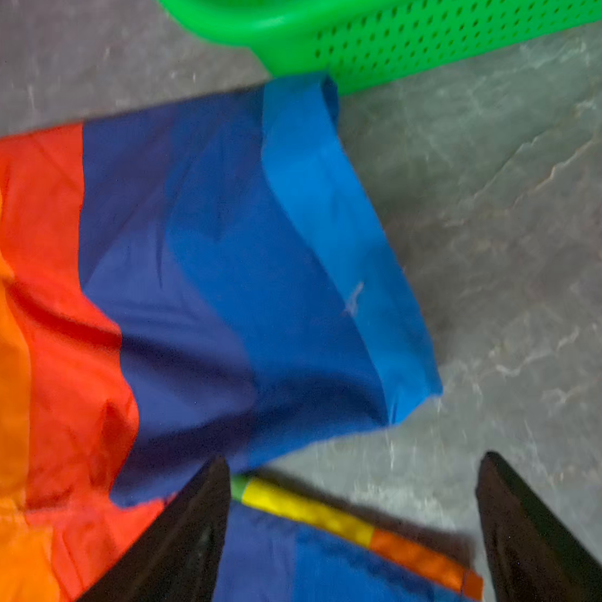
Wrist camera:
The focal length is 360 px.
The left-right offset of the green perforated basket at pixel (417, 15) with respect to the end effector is 3.6 cm to the right.
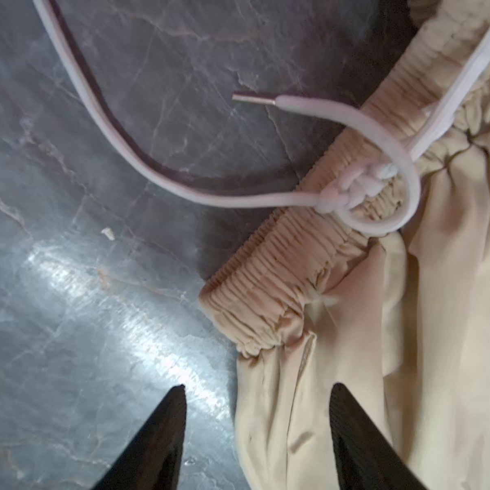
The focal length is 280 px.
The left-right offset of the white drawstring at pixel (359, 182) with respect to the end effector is 4.1 cm to the right.
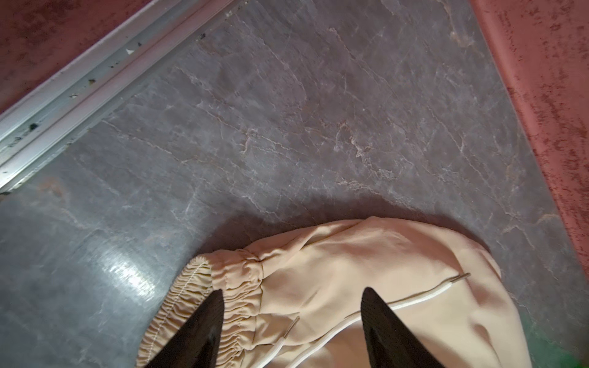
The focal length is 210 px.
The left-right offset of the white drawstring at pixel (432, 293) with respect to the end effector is 14.6 cm to the right.
